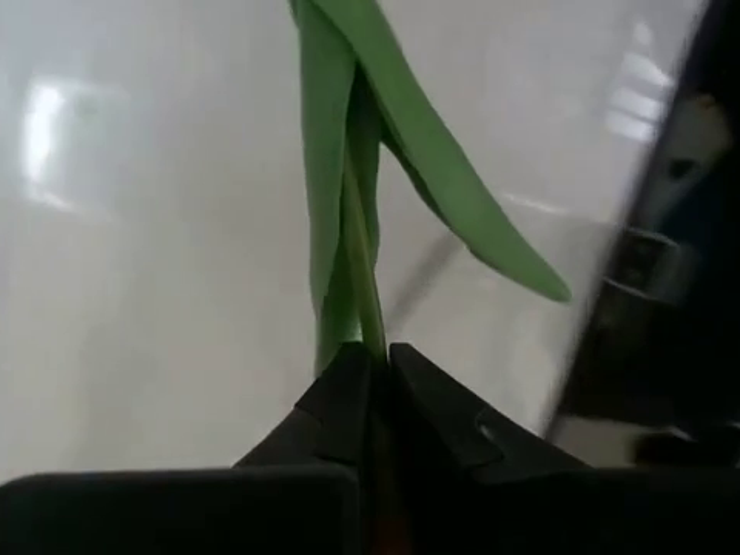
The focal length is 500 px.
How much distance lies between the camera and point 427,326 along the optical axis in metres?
0.365

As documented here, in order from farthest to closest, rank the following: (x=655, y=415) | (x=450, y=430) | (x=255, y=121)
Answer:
(x=655, y=415) → (x=255, y=121) → (x=450, y=430)

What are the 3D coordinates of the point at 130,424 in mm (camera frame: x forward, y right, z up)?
(307, -154, -94)

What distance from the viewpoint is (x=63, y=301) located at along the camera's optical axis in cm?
27.6

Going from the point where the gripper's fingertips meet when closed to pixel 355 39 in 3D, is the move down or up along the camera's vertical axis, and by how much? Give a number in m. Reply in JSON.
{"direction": "up", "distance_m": 0.069}

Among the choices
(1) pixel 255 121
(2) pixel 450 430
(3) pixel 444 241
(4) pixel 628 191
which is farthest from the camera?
(4) pixel 628 191

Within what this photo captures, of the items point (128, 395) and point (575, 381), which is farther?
point (575, 381)

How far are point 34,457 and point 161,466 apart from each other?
0.076m

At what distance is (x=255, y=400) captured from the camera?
0.333 m

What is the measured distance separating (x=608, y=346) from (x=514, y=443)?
0.401 metres

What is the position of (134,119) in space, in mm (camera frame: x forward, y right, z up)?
(266, -130, 87)

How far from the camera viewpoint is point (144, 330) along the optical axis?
29.6 centimetres

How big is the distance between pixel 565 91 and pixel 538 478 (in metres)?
0.365

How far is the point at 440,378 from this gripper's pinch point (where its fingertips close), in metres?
0.025

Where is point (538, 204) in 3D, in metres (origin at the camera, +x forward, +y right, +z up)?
(0.372, 0.121, 0.053)

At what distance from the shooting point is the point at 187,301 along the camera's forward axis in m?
0.301

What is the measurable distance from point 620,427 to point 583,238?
0.593ft

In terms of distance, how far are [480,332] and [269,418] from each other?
0.168 metres

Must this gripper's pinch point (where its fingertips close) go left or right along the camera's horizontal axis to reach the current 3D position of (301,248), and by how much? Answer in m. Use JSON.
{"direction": "left", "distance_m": 0.046}

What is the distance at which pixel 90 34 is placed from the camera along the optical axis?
24.9 centimetres

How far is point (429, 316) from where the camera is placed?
1.194 ft

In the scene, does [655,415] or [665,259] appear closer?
[665,259]

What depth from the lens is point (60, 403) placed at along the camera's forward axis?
0.948 feet

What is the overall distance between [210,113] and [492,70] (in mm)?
184

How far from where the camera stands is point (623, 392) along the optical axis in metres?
0.436

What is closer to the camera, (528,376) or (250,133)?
(250,133)

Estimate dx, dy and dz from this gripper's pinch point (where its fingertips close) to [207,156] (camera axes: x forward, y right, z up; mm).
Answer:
(174, -97, 90)
